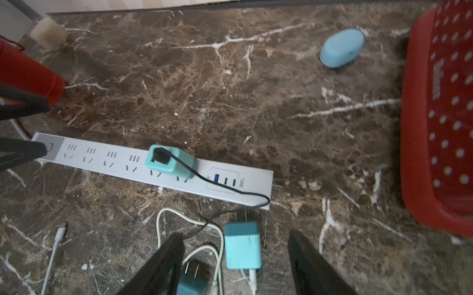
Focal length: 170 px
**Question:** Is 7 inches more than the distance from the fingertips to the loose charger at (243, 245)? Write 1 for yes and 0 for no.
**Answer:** 1

